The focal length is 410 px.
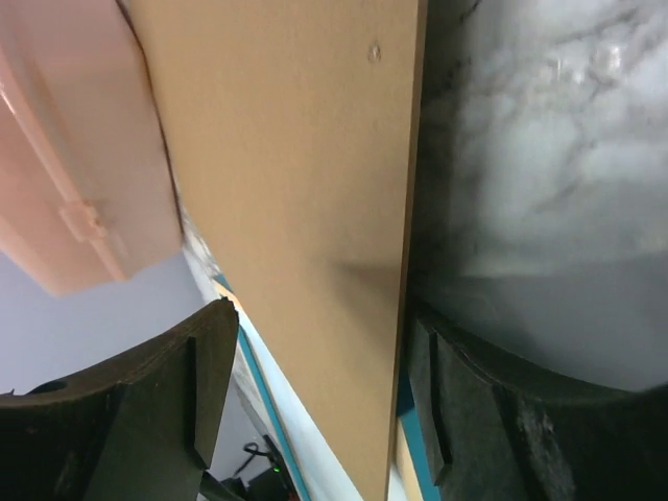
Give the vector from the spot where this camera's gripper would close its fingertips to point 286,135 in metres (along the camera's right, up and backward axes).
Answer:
(-0.013, 0.065, -0.008)

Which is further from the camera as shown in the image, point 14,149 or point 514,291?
point 14,149

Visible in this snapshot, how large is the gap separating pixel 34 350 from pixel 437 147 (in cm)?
88.7

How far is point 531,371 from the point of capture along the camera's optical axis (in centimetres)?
7.8

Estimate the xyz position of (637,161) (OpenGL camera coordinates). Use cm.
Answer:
(5.2, 1.6, -7.0)

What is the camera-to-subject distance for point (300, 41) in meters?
0.124

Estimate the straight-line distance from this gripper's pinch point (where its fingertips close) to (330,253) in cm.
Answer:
2.1

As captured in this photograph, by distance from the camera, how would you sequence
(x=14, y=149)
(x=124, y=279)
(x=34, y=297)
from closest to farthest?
(x=14, y=149)
(x=124, y=279)
(x=34, y=297)

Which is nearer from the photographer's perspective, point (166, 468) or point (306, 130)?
point (166, 468)

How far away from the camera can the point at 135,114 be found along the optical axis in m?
0.399

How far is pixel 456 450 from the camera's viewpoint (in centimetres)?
8.7

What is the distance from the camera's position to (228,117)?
8.64 inches

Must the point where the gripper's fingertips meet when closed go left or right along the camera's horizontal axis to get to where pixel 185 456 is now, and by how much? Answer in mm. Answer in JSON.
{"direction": "left", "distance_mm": 30}

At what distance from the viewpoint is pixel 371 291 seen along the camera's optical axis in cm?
13.3

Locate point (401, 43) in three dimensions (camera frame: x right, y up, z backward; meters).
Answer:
(0.014, 0.044, -0.086)

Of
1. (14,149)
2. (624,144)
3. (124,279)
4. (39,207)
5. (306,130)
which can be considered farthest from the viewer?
(124,279)

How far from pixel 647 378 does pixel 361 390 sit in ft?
0.334

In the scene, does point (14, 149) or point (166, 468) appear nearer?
point (166, 468)

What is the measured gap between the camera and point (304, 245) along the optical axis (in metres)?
0.180

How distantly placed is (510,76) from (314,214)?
0.089 m

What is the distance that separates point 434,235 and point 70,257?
57.4 centimetres

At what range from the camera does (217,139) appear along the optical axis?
0.846 feet

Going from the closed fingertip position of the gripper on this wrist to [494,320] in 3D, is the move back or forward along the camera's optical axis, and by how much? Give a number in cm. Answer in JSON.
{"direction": "back", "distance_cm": 3.4}

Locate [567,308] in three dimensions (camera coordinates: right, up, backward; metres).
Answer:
(0.052, -0.013, -0.092)

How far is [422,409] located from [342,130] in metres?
0.085

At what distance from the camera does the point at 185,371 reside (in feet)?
0.316

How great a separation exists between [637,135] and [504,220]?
0.034 m
